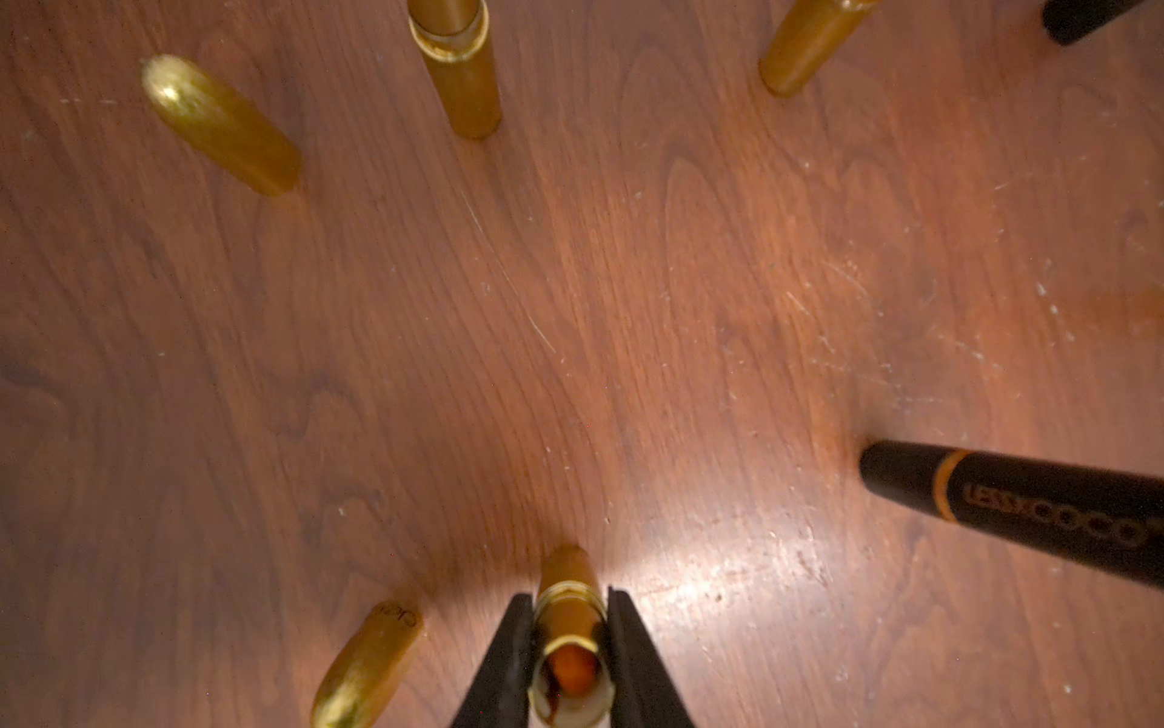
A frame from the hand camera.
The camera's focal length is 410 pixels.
If I'm looking through this camera, how far away is the gold lipstick cap seen at 361,680, in cm? A rough figure will do. Answer: 11 centimetres
How broad is the gold-banded tube seen at 204,110, in cm? A rough figure will do. Answer: 2 centimetres
Need depth of the gold-banded tube seen at 204,110 from the camera. Give it in cm. A rough figure will do. Answer: 10 centimetres
